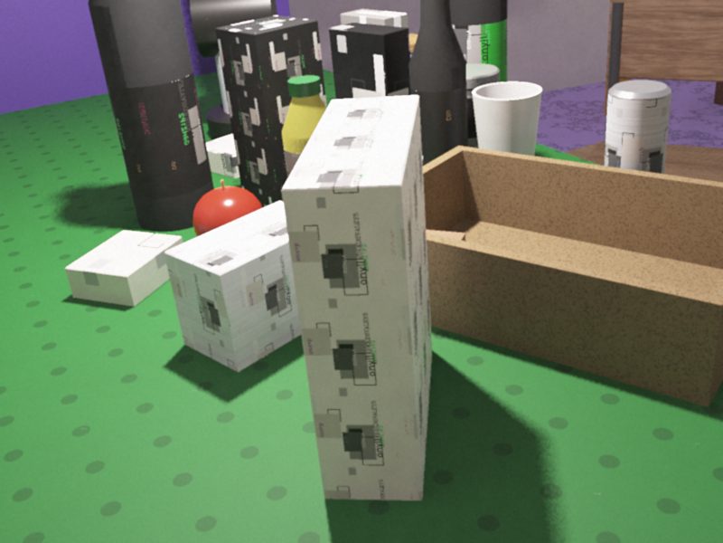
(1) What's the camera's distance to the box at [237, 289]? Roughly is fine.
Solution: 0.57 m.
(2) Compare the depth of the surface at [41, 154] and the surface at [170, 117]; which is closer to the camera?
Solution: The surface at [170, 117].
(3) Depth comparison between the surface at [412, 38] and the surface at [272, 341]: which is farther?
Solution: The surface at [412, 38].
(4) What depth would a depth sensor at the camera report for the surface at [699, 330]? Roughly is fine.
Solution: 0.49 m.
